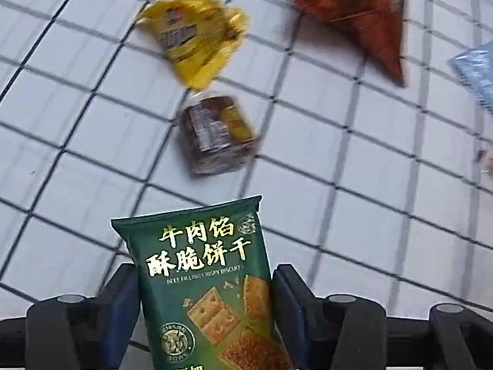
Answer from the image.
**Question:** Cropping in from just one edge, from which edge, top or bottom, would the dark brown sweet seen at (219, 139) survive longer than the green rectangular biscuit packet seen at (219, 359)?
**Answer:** Bottom

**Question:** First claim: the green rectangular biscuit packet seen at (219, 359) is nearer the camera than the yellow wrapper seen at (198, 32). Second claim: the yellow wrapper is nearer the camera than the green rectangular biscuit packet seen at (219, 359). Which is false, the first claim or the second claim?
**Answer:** The second claim

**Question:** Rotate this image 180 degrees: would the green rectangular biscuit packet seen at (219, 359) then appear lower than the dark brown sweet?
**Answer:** No

